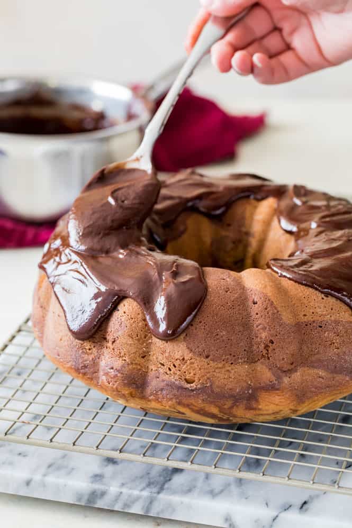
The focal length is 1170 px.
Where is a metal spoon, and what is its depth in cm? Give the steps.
Position in the image: (175, 91)
Edge pixels: (129, 167), (243, 10)
Apparent size = √((243 - 129)² + (167 - 10)²) = 194 px
True size ≈ 14.0 cm
Depth = focal length · true size / apparent size = 1170 · 14.0 / 194 = 84.4 cm
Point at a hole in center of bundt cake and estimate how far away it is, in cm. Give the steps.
Position in the image: (231, 236)
Edge pixels: (169, 240), (291, 235)
Apparent size = √((291 - 169)² + (240 - 235)²) = 122 px
True size ≈ 9.1 cm
Depth = focal length · true size / apparent size = 1170 · 9.1 / 122 = 87.3 cm
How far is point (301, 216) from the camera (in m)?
0.83
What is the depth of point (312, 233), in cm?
80.4
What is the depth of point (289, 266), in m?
0.75
